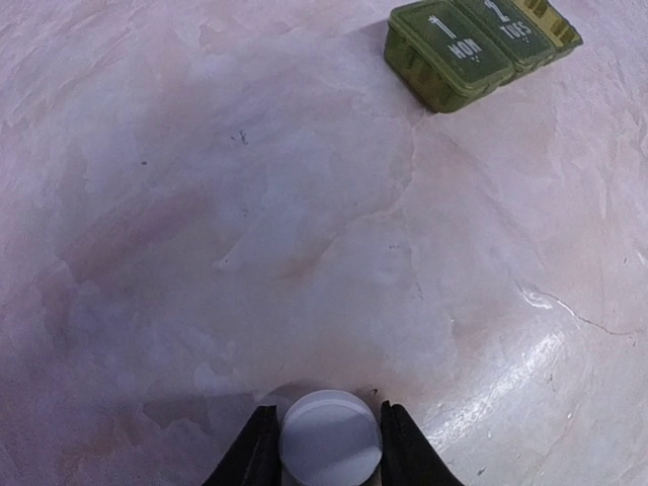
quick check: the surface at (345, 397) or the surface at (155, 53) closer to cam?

the surface at (345, 397)

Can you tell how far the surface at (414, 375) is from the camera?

roughly 10 cm

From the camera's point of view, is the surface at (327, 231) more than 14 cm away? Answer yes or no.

no

